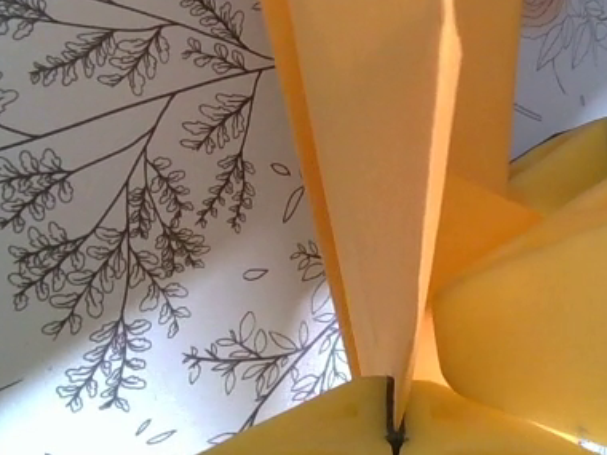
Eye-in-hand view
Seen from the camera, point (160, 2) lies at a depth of 128mm.
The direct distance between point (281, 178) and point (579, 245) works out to 85mm.
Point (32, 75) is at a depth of 118mm.
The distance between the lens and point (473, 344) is 82mm.
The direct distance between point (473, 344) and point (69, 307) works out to 78mm.
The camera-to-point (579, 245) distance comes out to 67mm.
